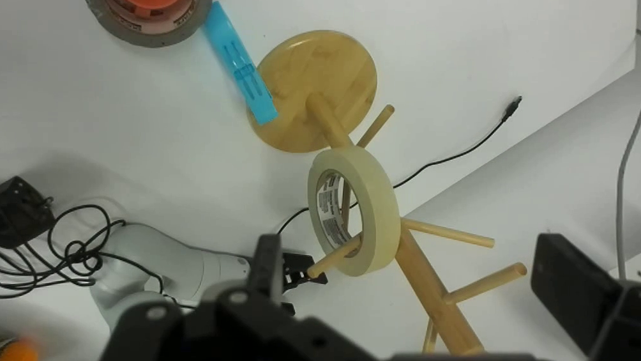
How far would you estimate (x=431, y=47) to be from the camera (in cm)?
59.1

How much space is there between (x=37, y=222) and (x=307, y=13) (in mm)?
365

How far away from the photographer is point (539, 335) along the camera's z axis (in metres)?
0.67

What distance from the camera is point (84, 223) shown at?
1.893ft

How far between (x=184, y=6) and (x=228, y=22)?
5.3 cm

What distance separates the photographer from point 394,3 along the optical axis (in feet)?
1.74

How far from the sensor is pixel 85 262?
1.852 feet

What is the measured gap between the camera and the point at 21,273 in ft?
1.88

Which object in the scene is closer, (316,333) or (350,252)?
(316,333)

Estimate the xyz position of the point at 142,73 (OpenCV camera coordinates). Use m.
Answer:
(-0.183, -0.110, 0.480)

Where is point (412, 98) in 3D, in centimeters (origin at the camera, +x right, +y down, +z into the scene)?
(12.5, -11.1, 63.7)

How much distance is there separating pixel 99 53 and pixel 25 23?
64 millimetres

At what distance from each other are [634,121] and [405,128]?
38.6cm

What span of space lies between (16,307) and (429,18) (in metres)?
0.66

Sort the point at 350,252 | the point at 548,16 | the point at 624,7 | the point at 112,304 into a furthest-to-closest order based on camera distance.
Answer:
1. the point at 624,7
2. the point at 548,16
3. the point at 112,304
4. the point at 350,252

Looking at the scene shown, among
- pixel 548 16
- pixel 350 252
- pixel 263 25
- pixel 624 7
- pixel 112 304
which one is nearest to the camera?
pixel 350 252

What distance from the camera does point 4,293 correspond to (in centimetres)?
59.8

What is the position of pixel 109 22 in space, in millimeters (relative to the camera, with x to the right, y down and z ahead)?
(-176, -132, 392)

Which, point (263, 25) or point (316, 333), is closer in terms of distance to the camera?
point (316, 333)

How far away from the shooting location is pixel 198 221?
0.65m

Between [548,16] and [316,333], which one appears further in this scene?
[548,16]

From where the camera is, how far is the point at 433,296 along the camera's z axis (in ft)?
1.19

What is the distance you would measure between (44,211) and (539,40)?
657mm
